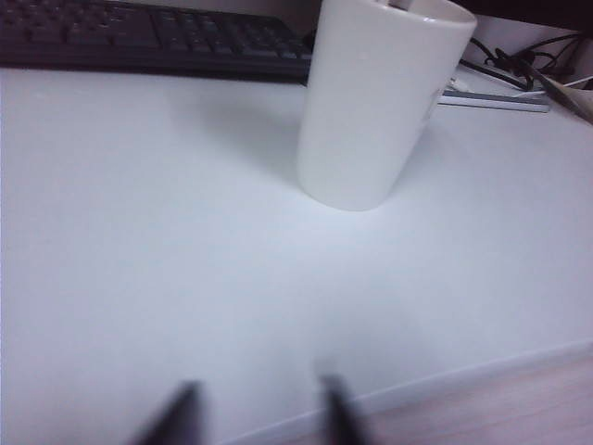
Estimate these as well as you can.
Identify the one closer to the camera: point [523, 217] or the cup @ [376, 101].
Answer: cup @ [376, 101]
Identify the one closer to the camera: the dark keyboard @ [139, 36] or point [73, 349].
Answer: point [73, 349]
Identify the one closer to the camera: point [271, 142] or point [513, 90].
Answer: point [271, 142]
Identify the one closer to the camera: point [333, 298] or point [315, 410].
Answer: point [315, 410]
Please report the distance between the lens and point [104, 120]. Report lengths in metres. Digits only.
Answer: 0.292
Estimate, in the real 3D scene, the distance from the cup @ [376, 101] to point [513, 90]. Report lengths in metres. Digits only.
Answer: 0.408
